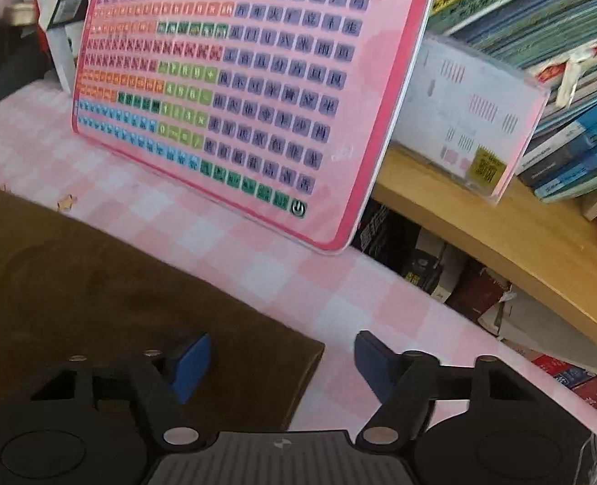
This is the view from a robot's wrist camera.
How far is the bookshelf at x=519, y=226 to the spot at pixel x=37, y=168? Use cm. A rough figure will do. They're about 41 cm apart.
The bookshelf at x=519, y=226: less than 30 cm from camera? yep
How far away from the viewer does the spot at pixel x=270, y=209 sit? Use cm. A rough figure will do. 21 cm or so.
Depth to the spot at pixel x=358, y=281, please. Use cm. A rough figure will do. The depth is 20 cm.
How far is the spot at pixel x=167, y=256 from where the picture was taken? Use cm. A rough figure will do. Estimated at 20 cm.
What's the camera depth reading for the spot at pixel x=296, y=223? Use cm. A rough figure will do. Around 20 cm.
